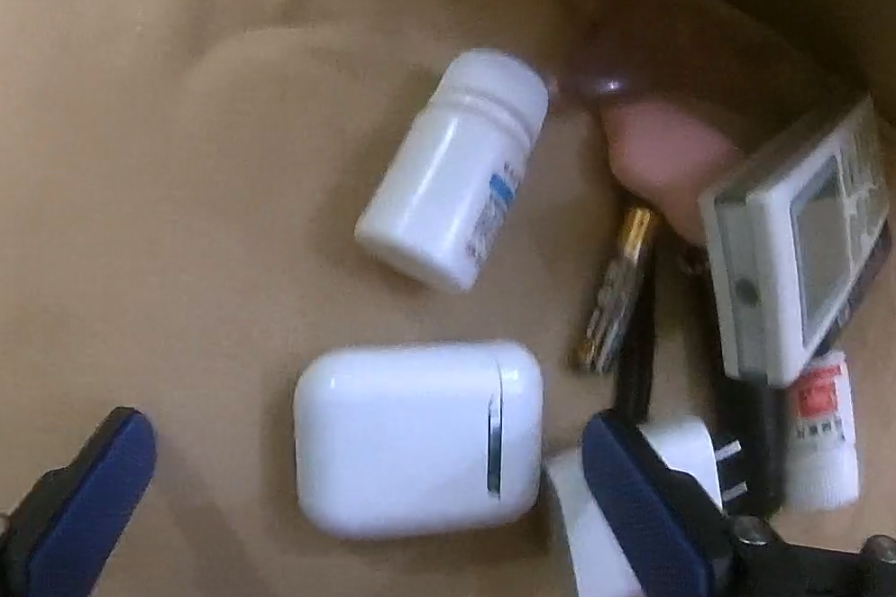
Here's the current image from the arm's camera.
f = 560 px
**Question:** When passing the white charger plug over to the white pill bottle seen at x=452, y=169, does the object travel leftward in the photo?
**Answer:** Yes

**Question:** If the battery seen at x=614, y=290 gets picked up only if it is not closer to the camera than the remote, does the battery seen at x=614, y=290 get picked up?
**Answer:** Yes

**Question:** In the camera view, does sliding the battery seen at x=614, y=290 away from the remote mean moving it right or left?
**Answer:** Left

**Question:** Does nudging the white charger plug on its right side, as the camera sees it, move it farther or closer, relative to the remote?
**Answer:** Farther

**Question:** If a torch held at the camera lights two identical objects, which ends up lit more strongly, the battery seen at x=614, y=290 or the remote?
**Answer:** The remote

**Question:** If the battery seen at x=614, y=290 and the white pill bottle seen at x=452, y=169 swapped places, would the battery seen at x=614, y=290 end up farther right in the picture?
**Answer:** No

